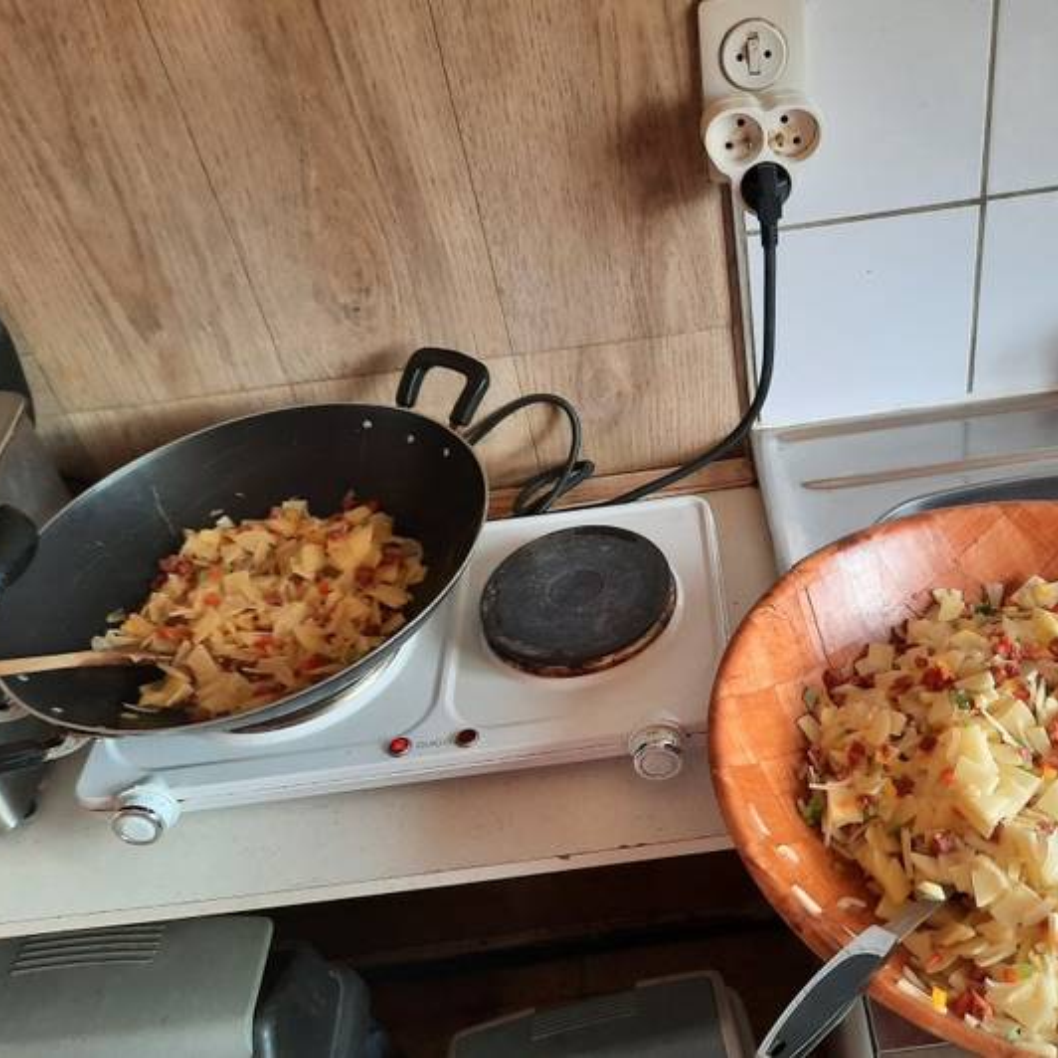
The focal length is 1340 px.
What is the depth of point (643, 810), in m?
0.861
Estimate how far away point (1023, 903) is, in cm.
69.2
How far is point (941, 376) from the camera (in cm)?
104.5
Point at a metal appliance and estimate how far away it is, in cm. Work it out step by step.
Position in the image: (464, 695)
Edges: (82, 802), (720, 605)
Size in pixels = sqrt((720 - 82)**2 + (802 - 605)**2) = 668 px
Physical size ~ 44.3 cm
Distance = focal length * physical size / size in pixels = 1340 * 44.3 / 668 = 88.9 cm
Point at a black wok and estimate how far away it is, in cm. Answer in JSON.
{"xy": [239, 488], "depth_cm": 101.9}
